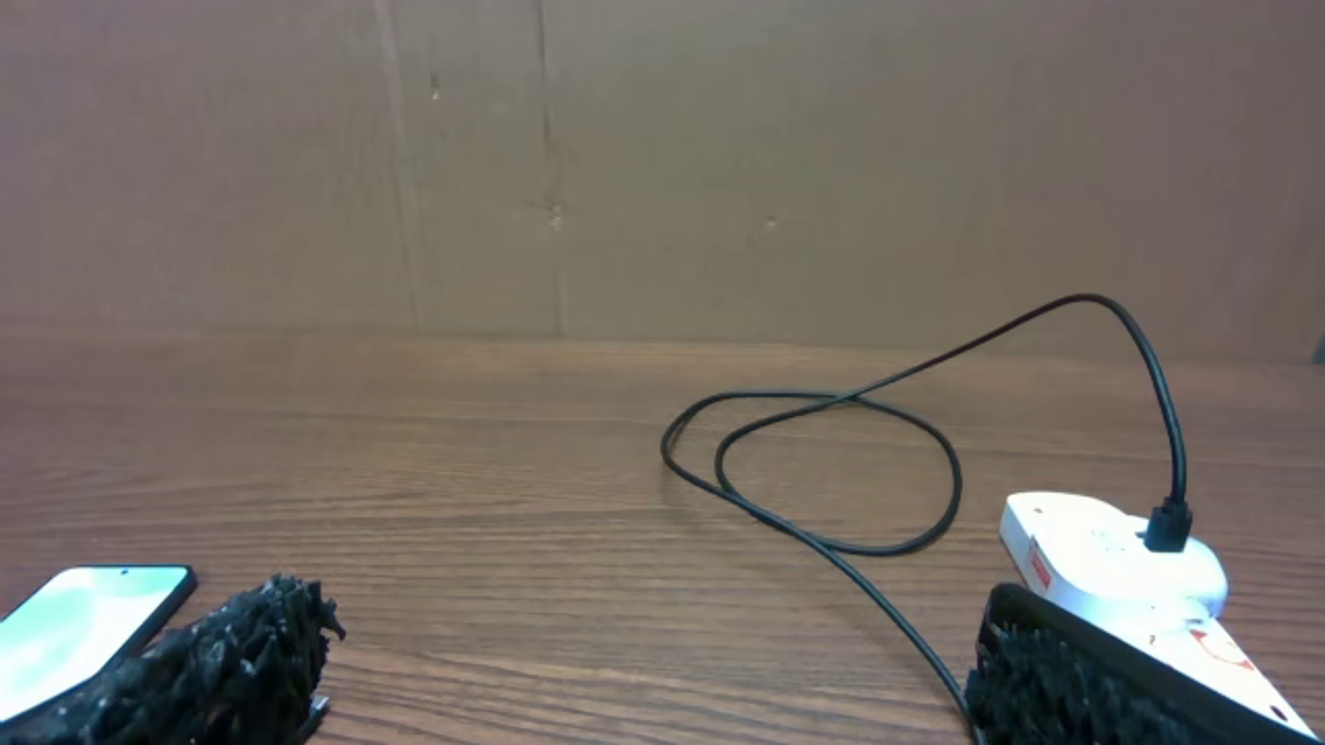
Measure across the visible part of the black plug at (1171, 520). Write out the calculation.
Actual size: about 2.3 cm
Edge pixels: (1160, 551), (1179, 501)
Apparent size = sqrt((1179 - 1160)^2 + (551 - 501)^2) = 53 px
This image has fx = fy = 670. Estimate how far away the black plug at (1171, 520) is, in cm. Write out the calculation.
Depth = focal length * actual size / apparent size = 670 * 2.3 / 53 = 29.1 cm
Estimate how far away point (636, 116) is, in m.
0.561
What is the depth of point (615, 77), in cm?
55.1
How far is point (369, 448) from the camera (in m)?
0.477
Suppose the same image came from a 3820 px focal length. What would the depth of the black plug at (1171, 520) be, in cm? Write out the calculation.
Depth = focal length * actual size / apparent size = 3820 * 2.3 / 53 = 165.8 cm
